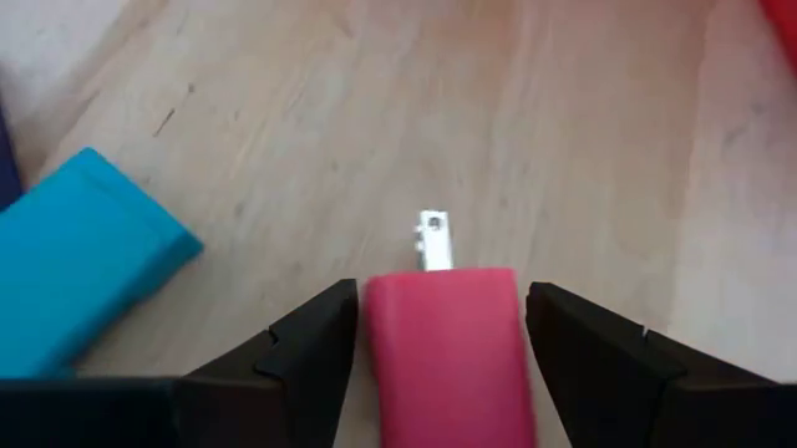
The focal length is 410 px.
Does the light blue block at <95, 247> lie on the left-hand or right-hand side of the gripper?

It's left for the light blue block at <95, 247>.

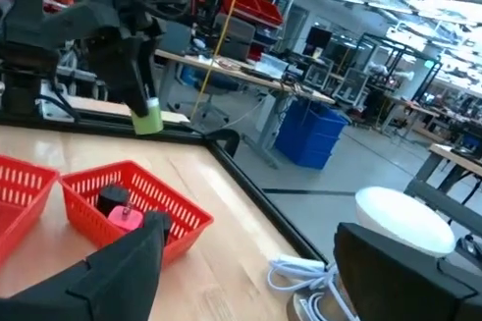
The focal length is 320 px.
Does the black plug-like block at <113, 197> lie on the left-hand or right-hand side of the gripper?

It's left for the black plug-like block at <113, 197>.

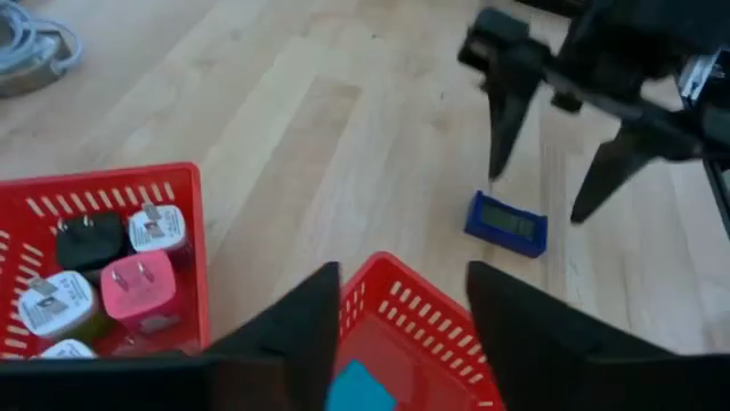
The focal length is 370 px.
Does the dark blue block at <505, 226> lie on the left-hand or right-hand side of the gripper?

It's right for the dark blue block at <505, 226>.

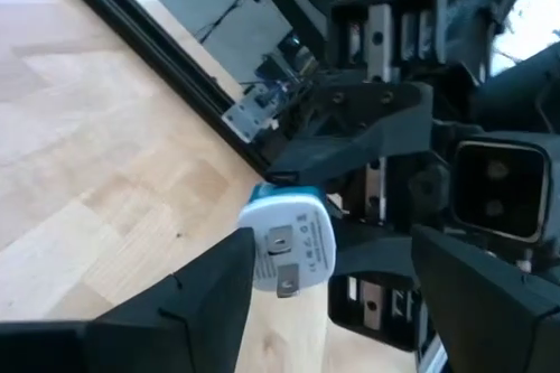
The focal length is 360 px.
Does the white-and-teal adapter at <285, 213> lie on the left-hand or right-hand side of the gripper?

It's left for the white-and-teal adapter at <285, 213>.

